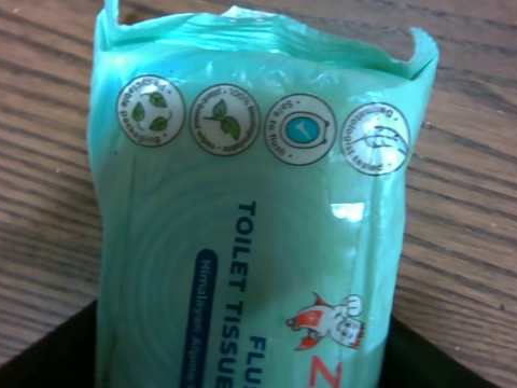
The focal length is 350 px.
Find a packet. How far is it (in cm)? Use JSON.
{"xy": [259, 112], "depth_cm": 6.5}
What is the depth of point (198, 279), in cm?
6.5
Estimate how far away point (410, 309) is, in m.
0.098
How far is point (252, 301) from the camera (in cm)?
6.5
